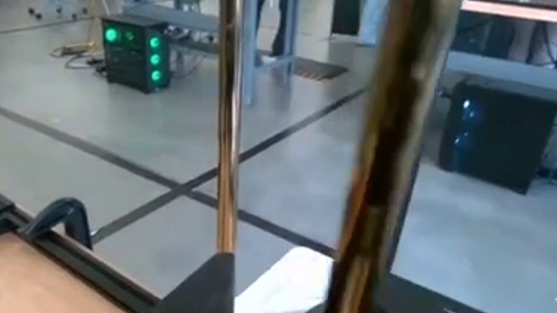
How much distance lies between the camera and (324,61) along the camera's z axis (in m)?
4.579

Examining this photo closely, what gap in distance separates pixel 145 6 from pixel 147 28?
16.28 inches

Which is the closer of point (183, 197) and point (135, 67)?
point (183, 197)

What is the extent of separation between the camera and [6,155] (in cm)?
248.5

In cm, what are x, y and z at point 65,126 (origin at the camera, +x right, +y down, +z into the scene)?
(-131.3, -18.7, 288.1)

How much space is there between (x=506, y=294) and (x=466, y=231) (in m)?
0.391

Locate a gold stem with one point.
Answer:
[401, 107]

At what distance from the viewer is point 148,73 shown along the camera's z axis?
3476 mm

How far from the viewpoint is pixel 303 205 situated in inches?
89.51

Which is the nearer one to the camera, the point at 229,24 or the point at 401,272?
the point at 229,24

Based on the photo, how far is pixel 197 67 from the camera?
3.943 m

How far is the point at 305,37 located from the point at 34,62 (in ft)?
8.480

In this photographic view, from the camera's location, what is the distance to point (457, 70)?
2.750 m

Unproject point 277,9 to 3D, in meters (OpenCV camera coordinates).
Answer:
(-0.022, -1.167, 3.940)

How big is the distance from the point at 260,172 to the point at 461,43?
54.20 inches

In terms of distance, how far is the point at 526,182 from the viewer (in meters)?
2.408

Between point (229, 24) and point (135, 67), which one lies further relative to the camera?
point (135, 67)

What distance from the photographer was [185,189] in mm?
2327
